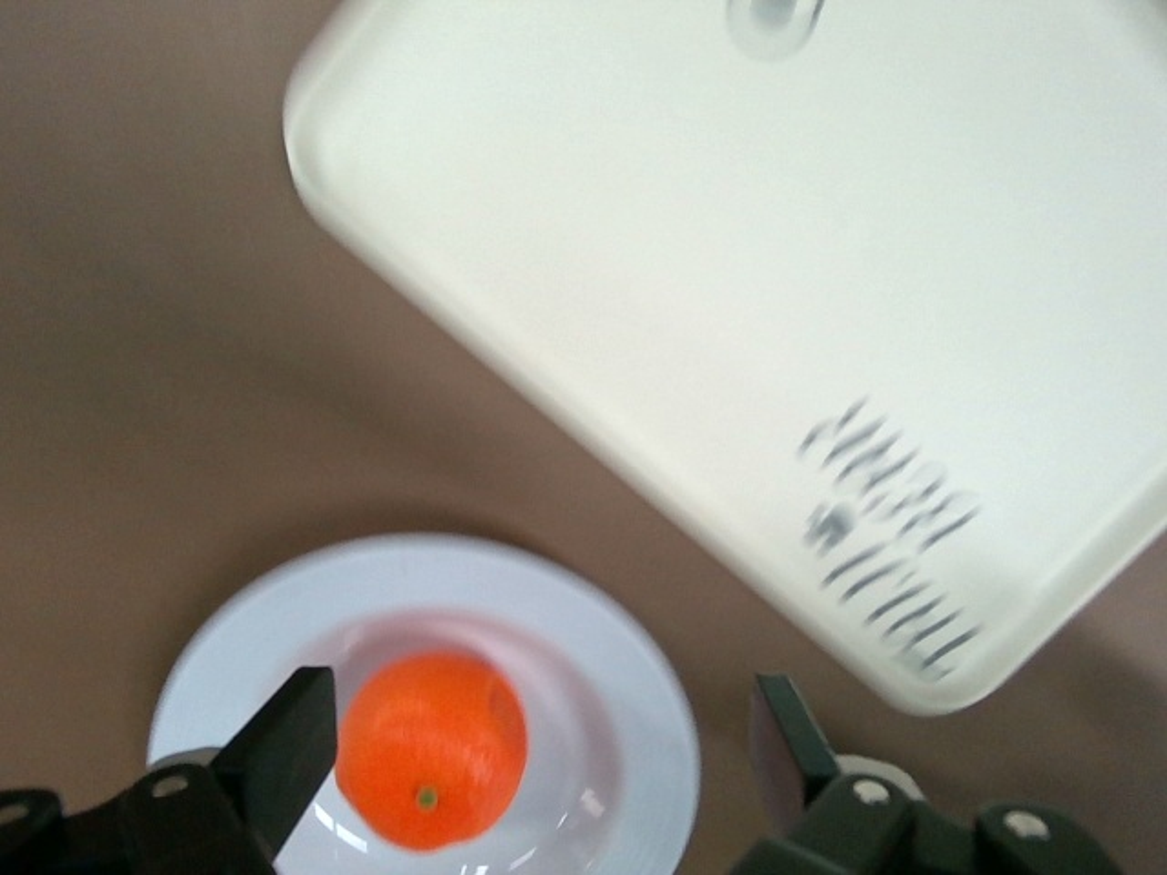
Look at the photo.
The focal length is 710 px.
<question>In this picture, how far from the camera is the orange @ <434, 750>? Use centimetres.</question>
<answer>24.1 cm</answer>
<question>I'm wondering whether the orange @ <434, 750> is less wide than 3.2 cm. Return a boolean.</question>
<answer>false</answer>
